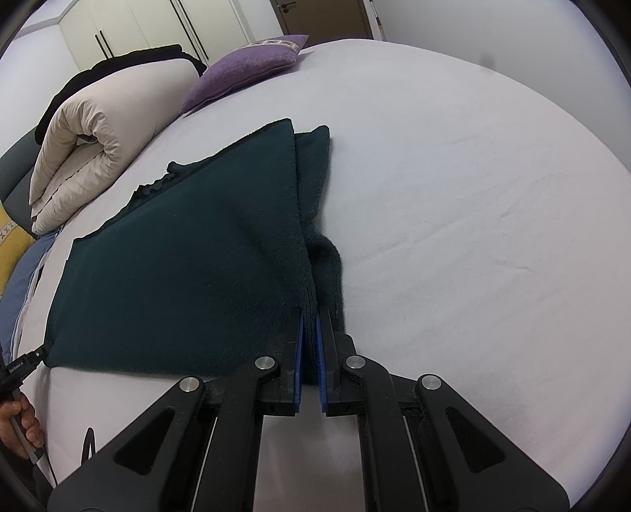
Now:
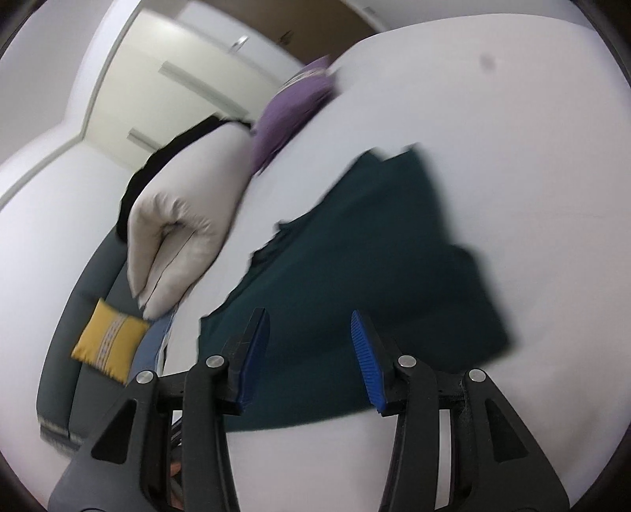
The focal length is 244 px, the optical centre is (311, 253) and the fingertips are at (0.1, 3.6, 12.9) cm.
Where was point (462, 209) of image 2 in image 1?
[341, 201]
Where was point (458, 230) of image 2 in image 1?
[327, 222]
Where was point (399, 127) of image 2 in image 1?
[326, 109]
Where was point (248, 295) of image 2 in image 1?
[116, 226]
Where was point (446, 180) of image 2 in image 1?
[339, 169]
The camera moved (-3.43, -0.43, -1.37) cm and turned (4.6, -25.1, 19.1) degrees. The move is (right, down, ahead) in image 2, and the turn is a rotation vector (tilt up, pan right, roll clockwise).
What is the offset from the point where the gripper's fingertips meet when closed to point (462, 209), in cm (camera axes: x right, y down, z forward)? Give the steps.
In image 1: (341, 201)
Lens distortion: too large to triangulate
Depth by eye ≈ 15.8 cm
Right of the camera ≈ 11.6 cm
Down from the camera ≈ -3.4 cm
Offset = (right, down, depth) - fingertips = (11.6, -3.4, 15.8) - (0.1, 3.6, 12.9) = (11.5, -7.0, 2.9) cm
Between the fingers? no
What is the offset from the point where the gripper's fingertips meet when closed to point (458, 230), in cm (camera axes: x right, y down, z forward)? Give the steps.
In image 1: (327, 222)
Lens distortion: too large to triangulate
Depth by eye ≈ 15.3 cm
Right of the camera ≈ 10.8 cm
Down from the camera ≈ -1.7 cm
Offset = (right, down, depth) - fingertips = (10.8, -1.7, 15.3) - (0.1, 3.6, 12.9) = (10.7, -5.3, 2.4) cm
Between the fingers? no
